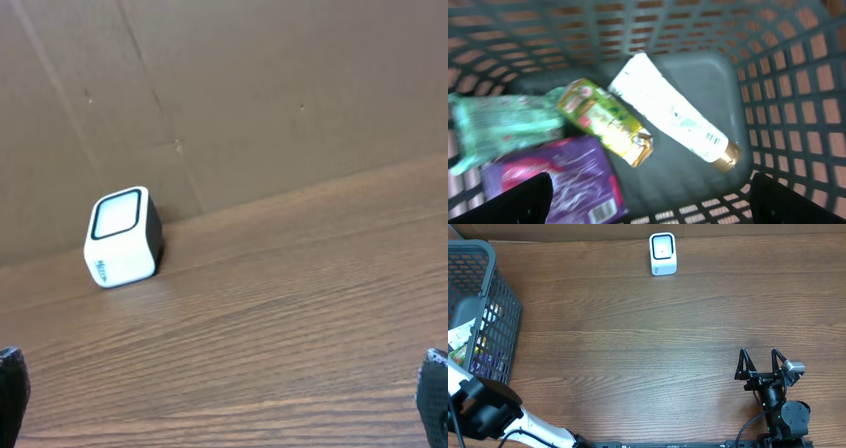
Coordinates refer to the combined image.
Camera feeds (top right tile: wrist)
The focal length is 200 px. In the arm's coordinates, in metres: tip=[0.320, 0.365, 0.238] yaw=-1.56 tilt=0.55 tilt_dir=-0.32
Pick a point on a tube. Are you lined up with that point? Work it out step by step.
Tube: at (672, 115)
Spot straight below the gripper: (621, 146)
Error right in the image ≈ 0.074 m
Error up in the image ≈ 0.043 m
Image right, in the arm's axes = (cos(yaw), sin(yaw)) = (cos(-1.56), sin(-1.56)) = (0.011, -1.000)
Image up, in the arm's axes = (-sin(yaw), cos(yaw)) = (1.000, 0.011)
Move = error right * image right + error up * image up = 0.074 * (0.011, -1.000) + 0.043 * (1.000, 0.011) = (0.044, -0.074) m
Goal = tip + move = (0.320, 0.365) + (0.044, -0.074) = (0.364, 0.291) m
Length of the move = sqrt(0.044^2 + (-0.074)^2) = 0.086 m
Lined up (within 0.02 m)? 0.086 >= 0.02, so no
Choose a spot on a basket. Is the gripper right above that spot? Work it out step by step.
Basket: at (787, 93)
Spot straight below the gripper: (621, 146)
Error right in the image ≈ 0.200 m
Error up in the image ≈ 0.069 m
Image right, in the arm's axes = (cos(yaw), sin(yaw)) = (cos(-1.56), sin(-1.56)) = (0.011, -1.000)
Image up, in the arm's axes = (-sin(yaw), cos(yaw)) = (1.000, 0.011)
Move = error right * image right + error up * image up = 0.200 * (0.011, -1.000) + 0.069 * (1.000, 0.011) = (0.071, -0.199) m
Goal = tip + move = (0.320, 0.365) + (0.071, -0.199) = (0.391, 0.166) m
Length of the move = sqrt(0.071^2 + (-0.199)^2) = 0.211 m
Lined up (within 0.02 m)? 0.211 >= 0.02, so no
